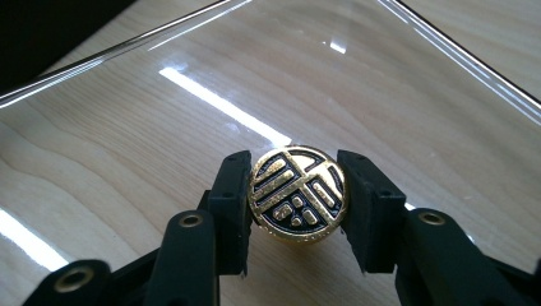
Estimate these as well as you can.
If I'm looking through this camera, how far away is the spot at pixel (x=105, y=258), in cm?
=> approx. 11.9cm
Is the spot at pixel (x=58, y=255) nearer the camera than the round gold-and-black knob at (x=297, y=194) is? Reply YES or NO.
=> NO
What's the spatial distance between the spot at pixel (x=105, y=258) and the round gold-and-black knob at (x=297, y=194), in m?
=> approx. 0.093m
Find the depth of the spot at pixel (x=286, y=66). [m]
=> approx. 0.170m
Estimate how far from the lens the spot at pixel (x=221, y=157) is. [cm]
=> approx. 14.1cm
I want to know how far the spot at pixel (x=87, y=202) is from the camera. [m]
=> approx. 0.130m
